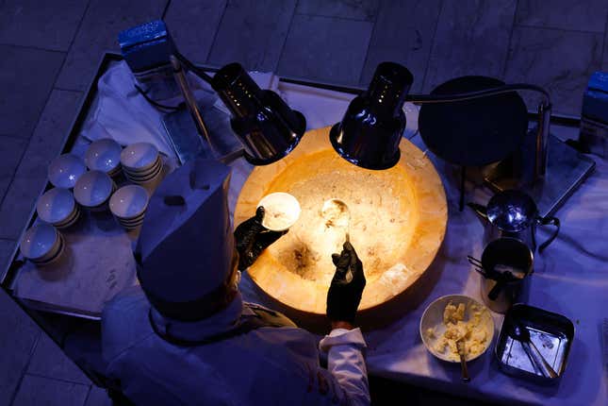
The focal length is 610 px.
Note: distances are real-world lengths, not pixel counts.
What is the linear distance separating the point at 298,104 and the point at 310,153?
315 mm

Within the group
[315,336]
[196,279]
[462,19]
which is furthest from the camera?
[462,19]

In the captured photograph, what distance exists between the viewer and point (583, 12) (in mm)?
3049

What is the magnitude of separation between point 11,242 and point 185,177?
2.12 metres

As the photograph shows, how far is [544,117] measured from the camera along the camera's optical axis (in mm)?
1566

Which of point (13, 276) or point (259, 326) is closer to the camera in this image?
point (259, 326)

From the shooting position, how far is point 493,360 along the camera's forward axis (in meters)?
1.75

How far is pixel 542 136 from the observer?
1.67 meters

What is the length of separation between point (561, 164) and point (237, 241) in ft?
3.48

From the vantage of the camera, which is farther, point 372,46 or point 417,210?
point 372,46

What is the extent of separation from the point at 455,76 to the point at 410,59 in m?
0.24

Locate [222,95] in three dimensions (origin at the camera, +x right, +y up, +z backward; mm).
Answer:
(-176, 232, -1316)

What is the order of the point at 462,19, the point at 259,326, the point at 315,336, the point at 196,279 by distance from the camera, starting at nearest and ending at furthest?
1. the point at 196,279
2. the point at 259,326
3. the point at 315,336
4. the point at 462,19

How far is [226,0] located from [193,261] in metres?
2.57

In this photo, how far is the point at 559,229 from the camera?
6.16 feet

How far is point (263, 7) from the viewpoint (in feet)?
11.1

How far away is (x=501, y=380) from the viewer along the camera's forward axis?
5.65 feet

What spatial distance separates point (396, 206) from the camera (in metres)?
2.01

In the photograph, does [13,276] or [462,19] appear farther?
[462,19]

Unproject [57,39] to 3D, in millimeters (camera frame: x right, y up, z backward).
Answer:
(-1438, 952, -3539)

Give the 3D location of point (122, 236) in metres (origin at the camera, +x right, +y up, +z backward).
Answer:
(-0.63, -0.12, -2.10)

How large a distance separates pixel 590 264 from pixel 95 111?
1.82 meters

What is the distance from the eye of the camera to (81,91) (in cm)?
337
